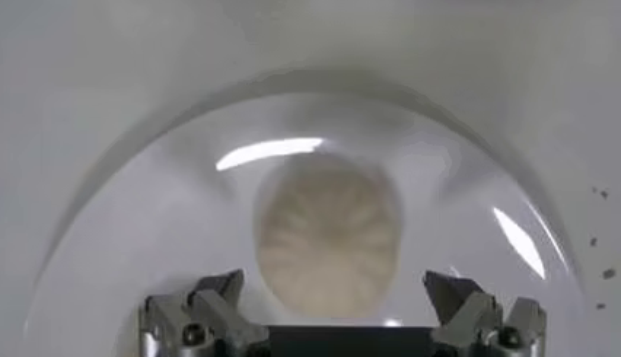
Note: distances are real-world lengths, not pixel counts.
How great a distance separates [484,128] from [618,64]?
0.099 metres

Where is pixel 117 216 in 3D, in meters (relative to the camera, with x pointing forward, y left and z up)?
(0.264, 0.107, -0.021)

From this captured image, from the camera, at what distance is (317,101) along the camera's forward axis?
26.6cm

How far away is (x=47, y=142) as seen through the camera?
0.943 feet

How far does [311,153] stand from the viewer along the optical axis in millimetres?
275

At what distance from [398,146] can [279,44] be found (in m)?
0.098

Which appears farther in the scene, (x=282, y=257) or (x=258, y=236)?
(x=258, y=236)

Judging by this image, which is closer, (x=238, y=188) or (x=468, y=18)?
(x=238, y=188)

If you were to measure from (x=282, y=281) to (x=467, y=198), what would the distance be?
116mm

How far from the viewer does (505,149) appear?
297mm

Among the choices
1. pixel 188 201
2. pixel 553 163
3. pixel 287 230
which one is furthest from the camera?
pixel 553 163

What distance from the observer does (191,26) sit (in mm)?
294

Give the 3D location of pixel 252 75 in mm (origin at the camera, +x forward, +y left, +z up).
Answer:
(294, 36, 64)

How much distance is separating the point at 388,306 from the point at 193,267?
0.385 feet

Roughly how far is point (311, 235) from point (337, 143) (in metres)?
0.057

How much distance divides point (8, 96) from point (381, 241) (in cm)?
23.9

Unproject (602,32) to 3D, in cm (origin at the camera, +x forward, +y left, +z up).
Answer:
(30.4, -18.9, 9.4)

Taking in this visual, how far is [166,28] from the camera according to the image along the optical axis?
294mm

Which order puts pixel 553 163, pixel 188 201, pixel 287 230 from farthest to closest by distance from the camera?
pixel 553 163, pixel 188 201, pixel 287 230

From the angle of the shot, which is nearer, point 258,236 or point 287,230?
point 287,230

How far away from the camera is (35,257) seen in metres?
0.284

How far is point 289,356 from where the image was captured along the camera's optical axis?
0.150 metres

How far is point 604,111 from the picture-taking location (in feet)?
0.988
